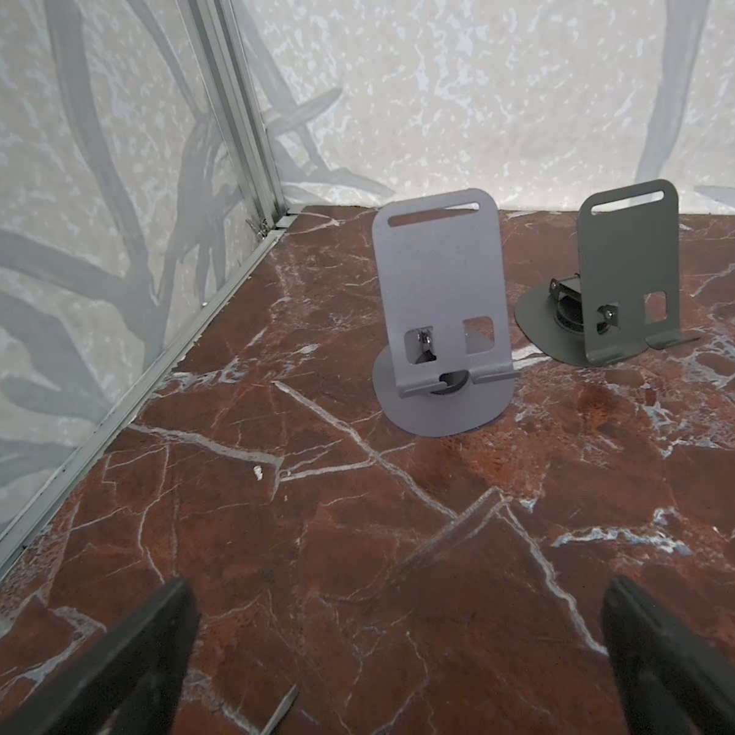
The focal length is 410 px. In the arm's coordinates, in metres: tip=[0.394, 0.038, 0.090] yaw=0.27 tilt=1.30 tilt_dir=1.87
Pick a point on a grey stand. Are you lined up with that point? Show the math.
Grey stand: pixel (444, 371)
Going straight down, the gripper lands at: (420, 689)
Gap right in the picture ≈ 0.019 m
Gap up in the picture ≈ 0.109 m
Picture right, in the arm's axes = (cos(yaw), sin(yaw)) = (cos(0.27), sin(0.27)) = (0.964, 0.267)
Picture up, in the arm's axes = (-sin(yaw), cos(yaw)) = (-0.267, 0.964)
Move = gap right · picture right + gap up · picture up = 0.019 · (0.964, 0.267) + 0.109 · (-0.267, 0.964) = (-0.011, 0.110) m
Target = tip + move = (0.394, 0.038) + (-0.011, 0.110) = (0.383, 0.148) m
Distance to move = √((-0.011)² + 0.110²) = 0.111 m
Lined up (within 0.02 m)? 0.111 ≥ 0.02, so no
